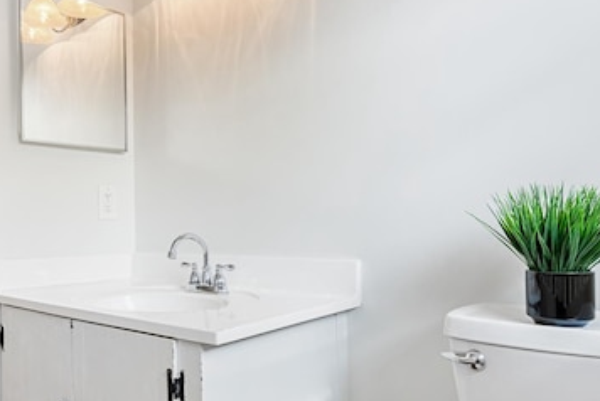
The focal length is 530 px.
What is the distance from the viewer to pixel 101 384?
3.67ft

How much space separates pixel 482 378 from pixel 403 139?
0.60 meters

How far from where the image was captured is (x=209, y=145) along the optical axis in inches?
66.4

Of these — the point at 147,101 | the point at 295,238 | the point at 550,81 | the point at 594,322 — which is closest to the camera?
the point at 594,322

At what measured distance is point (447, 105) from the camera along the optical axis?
4.29ft

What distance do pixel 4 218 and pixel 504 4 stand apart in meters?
1.43

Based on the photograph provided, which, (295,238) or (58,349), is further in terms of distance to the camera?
(295,238)

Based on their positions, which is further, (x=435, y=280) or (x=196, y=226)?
(x=196, y=226)

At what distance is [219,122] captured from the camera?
65.6 inches

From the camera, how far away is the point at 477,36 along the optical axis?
1.28 metres

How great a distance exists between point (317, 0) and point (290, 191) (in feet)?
1.73

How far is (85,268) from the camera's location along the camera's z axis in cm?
168

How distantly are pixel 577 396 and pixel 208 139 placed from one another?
1197 millimetres

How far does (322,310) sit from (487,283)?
37 cm

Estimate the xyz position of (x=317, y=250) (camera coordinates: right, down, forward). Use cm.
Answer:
(4, 14, 147)

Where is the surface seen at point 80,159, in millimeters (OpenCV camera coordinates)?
(-746, -139, 1706)

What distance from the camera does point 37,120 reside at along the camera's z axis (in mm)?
1581

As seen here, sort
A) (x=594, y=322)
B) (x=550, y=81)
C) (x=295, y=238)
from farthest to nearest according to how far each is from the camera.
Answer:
(x=295, y=238), (x=550, y=81), (x=594, y=322)

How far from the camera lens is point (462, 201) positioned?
50.3 inches

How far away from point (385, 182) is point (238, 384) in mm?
634

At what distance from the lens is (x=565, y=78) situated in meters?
1.19

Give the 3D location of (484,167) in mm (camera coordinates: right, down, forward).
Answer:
(409, -71, 1260)

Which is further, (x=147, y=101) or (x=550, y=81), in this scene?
(x=147, y=101)
